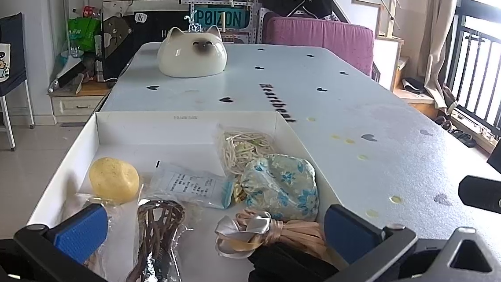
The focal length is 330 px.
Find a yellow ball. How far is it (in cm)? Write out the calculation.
Location: (112, 177)
Edge pixels: (88, 173), (138, 186)
Size in the image = sqrt((138 - 88)^2 + (186 - 173)^2) = 52 px
Real size: about 5.6 cm
Distance from the camera = focal length * real size / size in the image = 330 * 5.6 / 52 = 35.5 cm
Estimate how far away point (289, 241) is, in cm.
26.2
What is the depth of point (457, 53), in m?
2.345
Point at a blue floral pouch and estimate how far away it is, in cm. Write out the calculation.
Location: (278, 185)
Edge pixels: (242, 187), (316, 187)
Size in the image = 316 - 242 = 74 px
Real size: about 7.4 cm
Distance from the camera = focal length * real size / size in the image = 330 * 7.4 / 74 = 33.0 cm
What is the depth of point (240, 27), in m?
2.045
